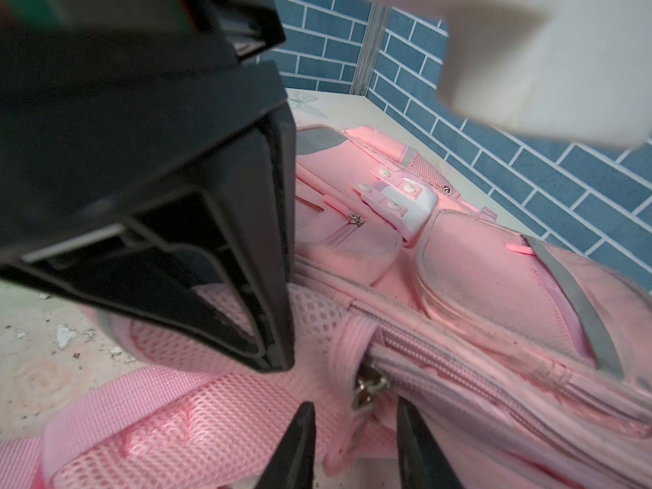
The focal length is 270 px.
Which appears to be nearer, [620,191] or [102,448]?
[102,448]

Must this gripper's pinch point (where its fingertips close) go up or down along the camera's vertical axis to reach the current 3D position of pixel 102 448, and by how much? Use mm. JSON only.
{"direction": "down", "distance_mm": 25}

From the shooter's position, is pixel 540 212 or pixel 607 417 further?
pixel 540 212

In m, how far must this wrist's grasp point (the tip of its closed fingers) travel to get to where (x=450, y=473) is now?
0.039

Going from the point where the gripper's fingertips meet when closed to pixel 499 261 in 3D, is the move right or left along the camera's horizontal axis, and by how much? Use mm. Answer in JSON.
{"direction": "right", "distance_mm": 130}

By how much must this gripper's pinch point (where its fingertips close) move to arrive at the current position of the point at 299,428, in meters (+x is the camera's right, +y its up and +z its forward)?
(-0.015, 0.005, -0.014)

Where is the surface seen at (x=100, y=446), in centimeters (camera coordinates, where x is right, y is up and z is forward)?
(-9.2, -7.8, 12.0)

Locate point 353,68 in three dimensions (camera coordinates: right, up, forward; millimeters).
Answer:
(76, 426, 729)

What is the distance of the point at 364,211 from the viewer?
23.0 centimetres

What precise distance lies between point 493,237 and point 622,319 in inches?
3.88

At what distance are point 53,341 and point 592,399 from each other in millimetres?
299

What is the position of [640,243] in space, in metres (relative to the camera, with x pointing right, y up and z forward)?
(0.465, 0.003, 0.362)

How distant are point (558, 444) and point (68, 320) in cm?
27.4

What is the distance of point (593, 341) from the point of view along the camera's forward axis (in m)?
0.147

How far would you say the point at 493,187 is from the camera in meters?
0.524

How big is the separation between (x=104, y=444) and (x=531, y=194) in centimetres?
60.8

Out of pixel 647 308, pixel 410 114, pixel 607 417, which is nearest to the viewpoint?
pixel 607 417

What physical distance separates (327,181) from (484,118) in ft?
0.675

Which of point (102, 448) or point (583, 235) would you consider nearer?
point (102, 448)

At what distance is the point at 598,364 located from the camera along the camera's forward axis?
136 mm

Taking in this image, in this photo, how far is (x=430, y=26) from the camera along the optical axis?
0.578 m

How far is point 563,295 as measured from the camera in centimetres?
17.8

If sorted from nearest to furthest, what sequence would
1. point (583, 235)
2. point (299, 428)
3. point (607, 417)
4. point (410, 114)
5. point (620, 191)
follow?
point (299, 428) → point (607, 417) → point (620, 191) → point (583, 235) → point (410, 114)

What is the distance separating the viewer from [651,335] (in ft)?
0.463

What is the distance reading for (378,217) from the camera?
22.5cm

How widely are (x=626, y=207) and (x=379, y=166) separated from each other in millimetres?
402

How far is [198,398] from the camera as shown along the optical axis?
0.445 ft
